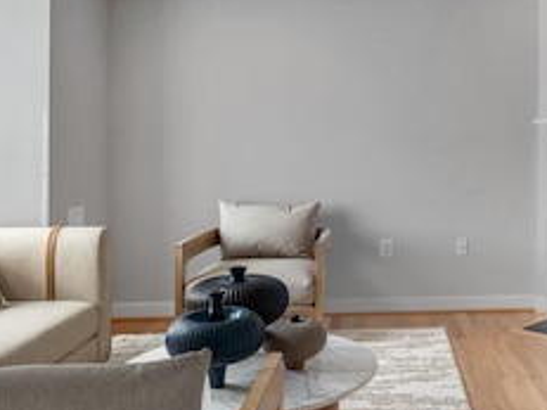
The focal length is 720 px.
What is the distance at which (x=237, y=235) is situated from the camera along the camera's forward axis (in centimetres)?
458

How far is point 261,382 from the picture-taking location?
1741 mm

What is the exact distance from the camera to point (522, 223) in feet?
15.8

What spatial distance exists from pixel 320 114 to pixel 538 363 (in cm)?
220

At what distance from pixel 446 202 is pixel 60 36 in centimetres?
258

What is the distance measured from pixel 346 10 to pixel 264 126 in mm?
975

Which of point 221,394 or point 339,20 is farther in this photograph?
point 339,20

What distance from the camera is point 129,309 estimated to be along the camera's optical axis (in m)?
5.22

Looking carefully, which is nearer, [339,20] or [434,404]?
[434,404]

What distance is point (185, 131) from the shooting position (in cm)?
510

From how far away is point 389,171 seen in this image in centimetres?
493

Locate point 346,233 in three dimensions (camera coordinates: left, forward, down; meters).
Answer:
(-0.52, 5.01, 0.19)

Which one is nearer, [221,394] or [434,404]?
[221,394]

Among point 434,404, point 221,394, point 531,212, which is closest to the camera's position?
point 221,394

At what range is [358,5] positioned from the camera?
16.0ft

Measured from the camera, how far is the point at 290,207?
4.72 metres

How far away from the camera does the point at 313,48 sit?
16.2 feet

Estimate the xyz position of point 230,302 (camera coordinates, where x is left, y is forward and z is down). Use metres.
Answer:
(0.14, 2.95, 0.36)

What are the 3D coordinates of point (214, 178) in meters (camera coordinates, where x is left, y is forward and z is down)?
(0.36, 5.11, -0.19)

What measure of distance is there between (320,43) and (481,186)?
1.48 metres

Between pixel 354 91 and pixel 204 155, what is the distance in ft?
3.57

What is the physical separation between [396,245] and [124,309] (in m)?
1.84

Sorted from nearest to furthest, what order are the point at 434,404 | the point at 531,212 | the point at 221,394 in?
the point at 221,394
the point at 434,404
the point at 531,212
